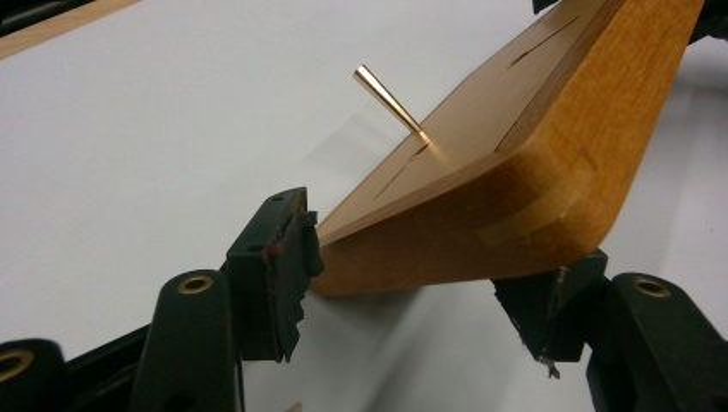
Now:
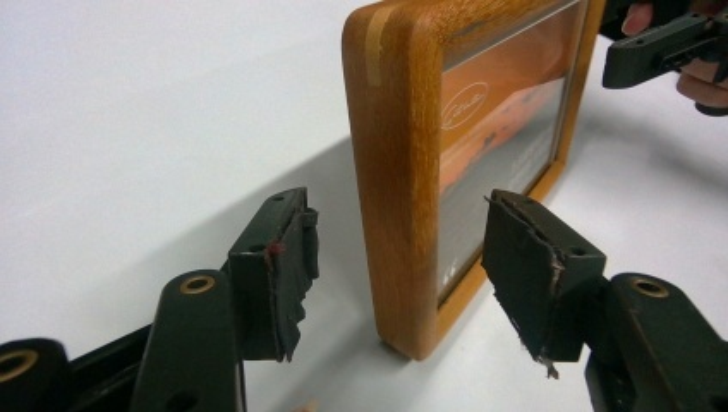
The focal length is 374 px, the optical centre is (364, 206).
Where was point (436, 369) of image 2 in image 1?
[413, 374]
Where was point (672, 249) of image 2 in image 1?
[704, 183]
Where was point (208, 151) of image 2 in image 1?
[167, 186]
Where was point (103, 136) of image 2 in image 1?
[68, 193]
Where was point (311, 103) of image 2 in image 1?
[269, 112]
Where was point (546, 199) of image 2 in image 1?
hidden
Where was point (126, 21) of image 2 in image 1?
[88, 75]
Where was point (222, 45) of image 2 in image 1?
[179, 75]
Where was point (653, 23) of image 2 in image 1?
out of view
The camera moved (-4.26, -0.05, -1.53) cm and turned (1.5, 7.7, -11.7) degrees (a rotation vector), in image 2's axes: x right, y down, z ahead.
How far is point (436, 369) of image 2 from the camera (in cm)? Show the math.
Match in image 1: (413, 374)
Lens distortion: small
With the camera's turn undone = (413, 374) rotated by (-1.5, -7.7, 11.7) degrees = (327, 387)
Disparity in x = 327 - 436 = -109 px
Pixels from centre = 327 - 364 = -37 px
Depth = (focal length × move right - pixels from centre × move ahead) / disparity = (374 × (-4.26) - (-37) × (-1.53)) / (-109) = (-1593.24 - 56.61) / (-109) = -1649.85 / (-109) = 15.1 cm
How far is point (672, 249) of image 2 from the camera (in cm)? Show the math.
Match in image 1: (704, 183)
Lens distortion: small
With the camera's turn undone = (704, 183) rotated by (-1.5, -7.7, 11.7) degrees = (619, 252)
Disparity in x = 619 - 672 = -53 px
Pixels from centre = 619 - 364 = 255 px
Depth = (focal length × move right - pixels from centre × move ahead) / disparity = (374 × (-4.26) - 255 × (-1.53)) / (-53) = (-1593.24 - (-390.15)) / (-53) = -1203.09 / (-53) = 22.7 cm
